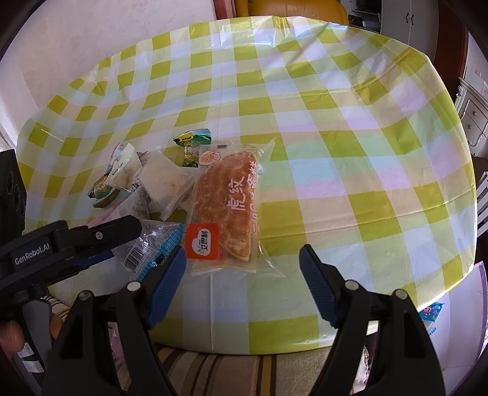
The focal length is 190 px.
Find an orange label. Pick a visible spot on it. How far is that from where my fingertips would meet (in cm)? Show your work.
Where the fingertips would meet: at (244, 252), depth: about 12.9 cm
Orange label: at (202, 237), depth: about 12.6 cm
Forward = object depth - fingertip depth = 12.6 - 12.9 = -0.3 cm
Right of the fingertips: about -2.9 cm
Down from the fingertips: about -1.1 cm
Distance = sqrt(forward^2 + right^2 + down^2) = sqrt((-0.3)^2 + (-2.9)^2 + (-1.1)^2) = 3.1 cm
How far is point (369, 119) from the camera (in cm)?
23.7
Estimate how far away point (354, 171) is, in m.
0.196
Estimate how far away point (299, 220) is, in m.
0.173
